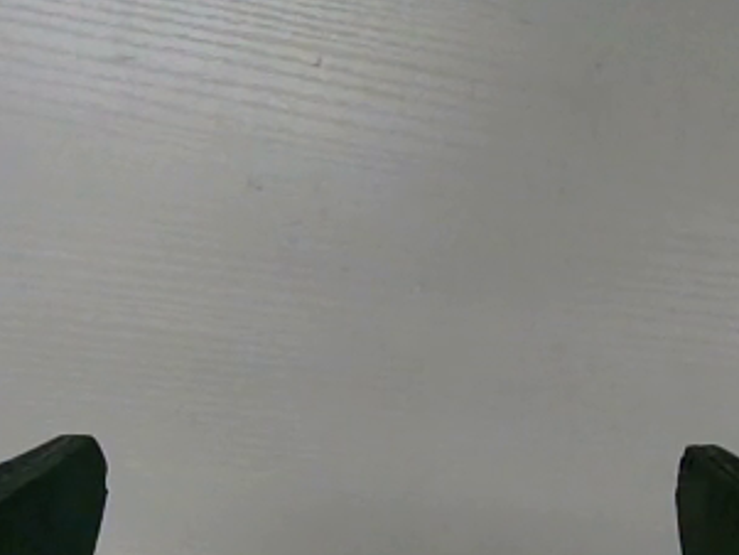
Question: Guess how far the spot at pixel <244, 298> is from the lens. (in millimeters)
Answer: 292

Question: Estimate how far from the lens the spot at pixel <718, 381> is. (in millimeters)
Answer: 296

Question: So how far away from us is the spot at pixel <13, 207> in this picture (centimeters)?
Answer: 29.1

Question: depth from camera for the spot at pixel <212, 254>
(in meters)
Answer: 0.292

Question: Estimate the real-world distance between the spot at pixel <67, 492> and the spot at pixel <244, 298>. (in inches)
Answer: 6.2

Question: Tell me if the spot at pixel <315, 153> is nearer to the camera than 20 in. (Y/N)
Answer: Y

